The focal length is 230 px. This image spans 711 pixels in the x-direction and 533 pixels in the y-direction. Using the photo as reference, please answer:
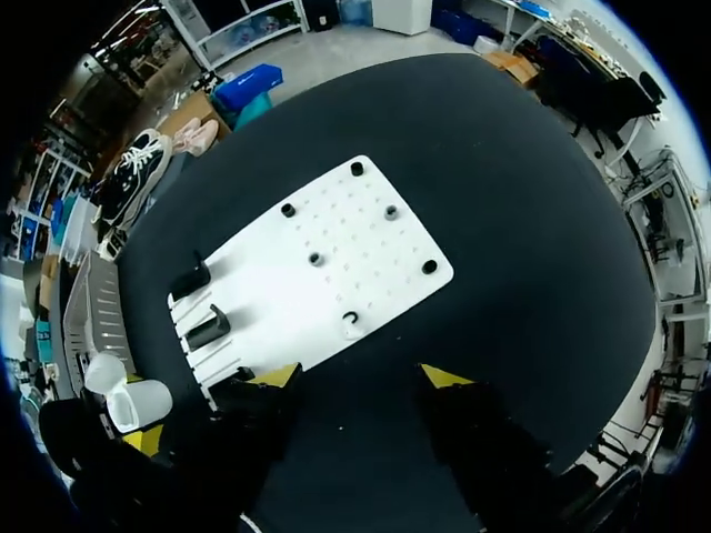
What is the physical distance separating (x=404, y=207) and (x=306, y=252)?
10.3cm

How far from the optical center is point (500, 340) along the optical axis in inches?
7.56

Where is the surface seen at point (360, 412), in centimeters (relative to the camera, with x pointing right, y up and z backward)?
(0.0, -12.6, -19.5)

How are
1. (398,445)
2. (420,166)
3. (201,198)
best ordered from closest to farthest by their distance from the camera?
(398,445), (420,166), (201,198)

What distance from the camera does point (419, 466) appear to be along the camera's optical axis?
0.181 metres

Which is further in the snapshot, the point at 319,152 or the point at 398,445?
the point at 319,152

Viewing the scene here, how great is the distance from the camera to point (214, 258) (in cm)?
22.6

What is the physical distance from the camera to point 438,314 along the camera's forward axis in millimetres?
202

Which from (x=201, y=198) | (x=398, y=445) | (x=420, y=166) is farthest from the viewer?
(x=201, y=198)

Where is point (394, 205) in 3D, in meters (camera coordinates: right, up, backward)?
(0.033, 0.069, -0.214)

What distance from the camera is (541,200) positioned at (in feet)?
0.682

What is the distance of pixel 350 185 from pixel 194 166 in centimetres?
26.7

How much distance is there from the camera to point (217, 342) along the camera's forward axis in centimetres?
21.1

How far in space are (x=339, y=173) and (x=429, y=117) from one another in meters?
0.147

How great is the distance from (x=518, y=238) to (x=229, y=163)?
0.368m

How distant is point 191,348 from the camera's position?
187 millimetres

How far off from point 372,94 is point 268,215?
8.82 inches

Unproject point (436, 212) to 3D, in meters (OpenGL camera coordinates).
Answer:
(0.074, 0.065, -0.217)

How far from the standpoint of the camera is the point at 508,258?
203 mm

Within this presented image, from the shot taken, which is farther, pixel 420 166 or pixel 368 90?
pixel 368 90

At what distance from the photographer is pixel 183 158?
1.447 ft

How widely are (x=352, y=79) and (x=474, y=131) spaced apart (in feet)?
0.661
